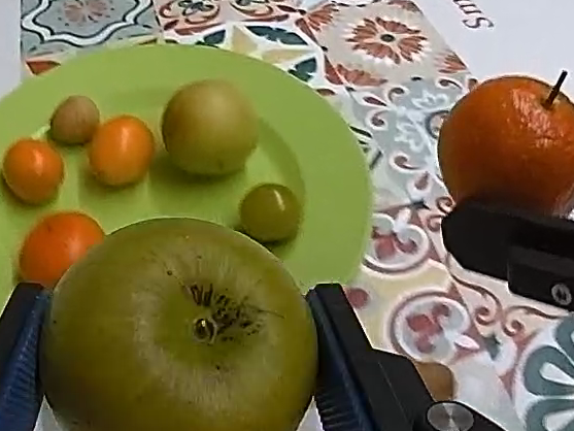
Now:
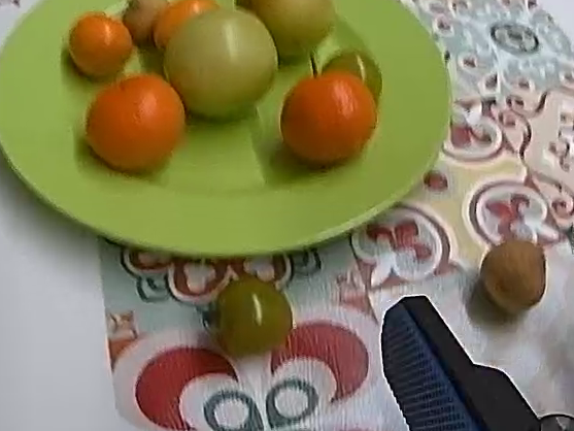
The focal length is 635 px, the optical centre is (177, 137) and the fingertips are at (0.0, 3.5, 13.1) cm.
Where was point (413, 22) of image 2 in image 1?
[343, 125]
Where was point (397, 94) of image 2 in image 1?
[320, 206]
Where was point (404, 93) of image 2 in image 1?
[327, 206]
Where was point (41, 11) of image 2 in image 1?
out of view
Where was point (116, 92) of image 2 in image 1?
[44, 233]
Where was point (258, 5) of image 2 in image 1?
[182, 129]
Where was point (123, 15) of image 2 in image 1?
[55, 135]
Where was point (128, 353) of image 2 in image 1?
out of view
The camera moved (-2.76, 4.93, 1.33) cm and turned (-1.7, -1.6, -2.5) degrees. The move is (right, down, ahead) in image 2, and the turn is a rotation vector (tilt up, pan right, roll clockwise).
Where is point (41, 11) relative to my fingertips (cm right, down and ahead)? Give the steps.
Match in image 1: out of view, so can't triangulate
Depth by eye ≈ 33.4 cm
Right of the camera ≈ -7.4 cm
Down from the camera ≈ -6.8 cm
From the fingertips = (right, down, depth) − fingertips = (-7.4, -6.8, 33.4) − (0.0, 3.5, 13.1) = (-7.4, -10.3, 20.3) cm
Between the fingers? no
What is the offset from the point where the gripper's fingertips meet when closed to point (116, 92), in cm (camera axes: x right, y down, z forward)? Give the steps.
Match in image 1: (44, 233)
Lens distortion: small
With the camera's turn undone = (44, 233) rotated by (1.7, 1.6, 2.5) degrees = (59, 208)
Disparity in y = 208 − 92 = 116 px
Pixels from centre = 208 − 137 = 71 px
Depth = (focal length × move down − pixels from centre × move ahead) ÷ disparity = (635 × 4.93 − 71 × 1.33) ÷ 116 = (3130.55 − 94.43) ÷ 116 = 3036.12 ÷ 116 = 26.2 cm
Right of the camera = (x − centre x) × depth ÷ focal length = (116 − 177) × 26.2 ÷ 635 = -2.5 cm
Down from the camera = (y − centre y) × depth ÷ focal length = (92 − 137) × 26.2 ÷ 635 = -1.9 cm
From the fingertips = (right, down, depth) − fingertips = (-2.5, -1.9, 26.2) − (0.0, 3.5, 13.1) = (-2.5, -5.4, 13.1) cm
Between the fingers? no
